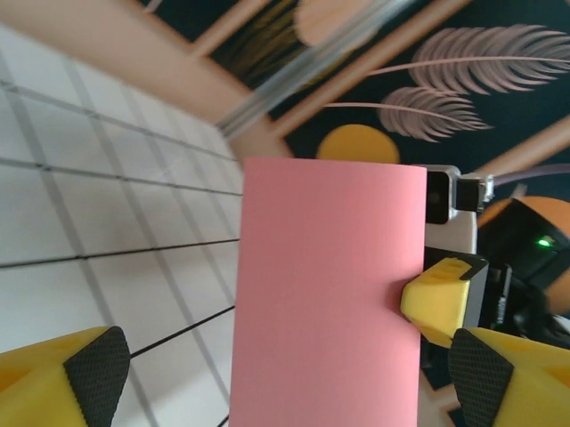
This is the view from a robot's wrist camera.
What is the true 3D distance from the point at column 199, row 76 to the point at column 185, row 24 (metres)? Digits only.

0.130

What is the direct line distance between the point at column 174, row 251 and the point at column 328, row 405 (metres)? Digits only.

0.296

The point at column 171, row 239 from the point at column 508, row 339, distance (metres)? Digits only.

0.418

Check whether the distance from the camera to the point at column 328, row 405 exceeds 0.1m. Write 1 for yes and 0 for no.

1

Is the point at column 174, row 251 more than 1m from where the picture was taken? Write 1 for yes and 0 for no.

0

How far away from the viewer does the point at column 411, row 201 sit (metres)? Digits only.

0.207

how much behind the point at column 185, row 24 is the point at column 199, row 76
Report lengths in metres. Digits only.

0.126

